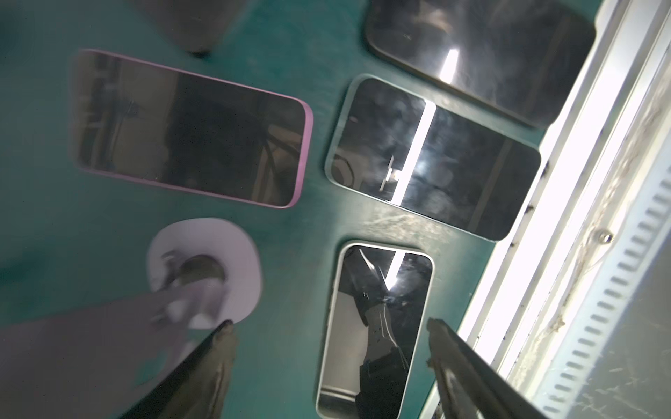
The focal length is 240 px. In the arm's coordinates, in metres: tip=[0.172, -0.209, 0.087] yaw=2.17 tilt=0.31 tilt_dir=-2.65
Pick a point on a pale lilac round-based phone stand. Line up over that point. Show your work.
Pale lilac round-based phone stand: at (207, 264)
Spot straight below the gripper: (326, 255)
Error right in the image ~ -0.087 m
Error up in the image ~ -0.003 m
Image right, in the arm's axes = (cos(yaw), sin(yaw)) = (cos(2.17), sin(2.17)) = (-0.564, 0.826)
Image up, in the arm's axes = (-sin(yaw), cos(yaw)) = (-0.826, -0.564)
Move = error right * image right + error up * image up = -0.087 * (-0.564, 0.826) + (-0.003) * (-0.826, -0.564) = (0.052, -0.070) m
Goal = tip + move = (0.172, -0.209) + (0.052, -0.070) = (0.224, -0.279) m
Length of the move = sqrt(0.052**2 + (-0.070)**2) = 0.087 m
Lined up before the move (within 0.02 m)? 0.087 >= 0.02, so no
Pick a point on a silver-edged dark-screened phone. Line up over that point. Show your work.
Silver-edged dark-screened phone: at (377, 326)
Spot straight below the gripper: (326, 255)
Error right in the image ~ 0.042 m
Error up in the image ~ -0.059 m
Image right, in the arm's axes = (cos(yaw), sin(yaw)) = (cos(2.17), sin(2.17)) = (-0.564, 0.826)
Image up, in the arm's axes = (-sin(yaw), cos(yaw)) = (-0.826, -0.564)
Move = error right * image right + error up * image up = 0.042 * (-0.564, 0.826) + (-0.059) * (-0.826, -0.564) = (0.025, 0.068) m
Goal = tip + move = (0.172, -0.209) + (0.025, 0.068) = (0.197, -0.141) m
Length of the move = sqrt(0.025**2 + 0.068**2) = 0.072 m
Lined up before the move (within 0.02 m)? 0.072 >= 0.02, so no
